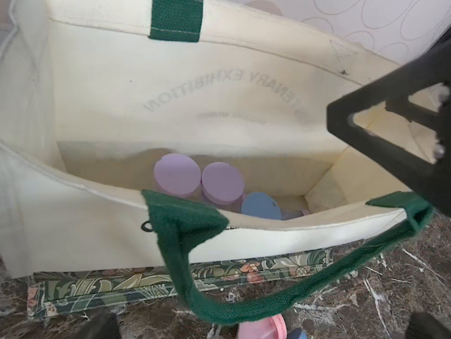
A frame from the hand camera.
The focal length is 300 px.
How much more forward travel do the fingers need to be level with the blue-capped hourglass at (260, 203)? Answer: 189 mm
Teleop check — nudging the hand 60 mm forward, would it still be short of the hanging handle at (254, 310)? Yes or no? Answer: Yes
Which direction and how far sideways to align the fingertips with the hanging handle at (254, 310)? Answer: 6 mm left
